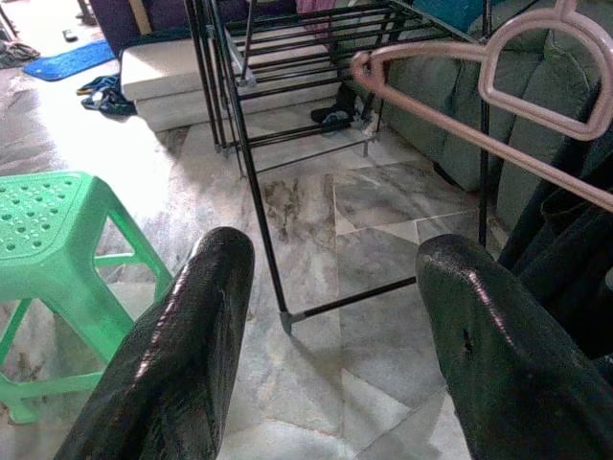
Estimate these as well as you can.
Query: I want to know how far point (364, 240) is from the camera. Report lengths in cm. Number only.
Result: 111.3
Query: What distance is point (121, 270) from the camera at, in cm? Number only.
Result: 106.5
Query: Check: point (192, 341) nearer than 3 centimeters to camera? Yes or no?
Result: No.
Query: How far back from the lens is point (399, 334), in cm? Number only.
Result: 90.3
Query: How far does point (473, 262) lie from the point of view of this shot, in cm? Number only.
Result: 7.9
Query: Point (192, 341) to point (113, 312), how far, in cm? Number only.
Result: 68.4
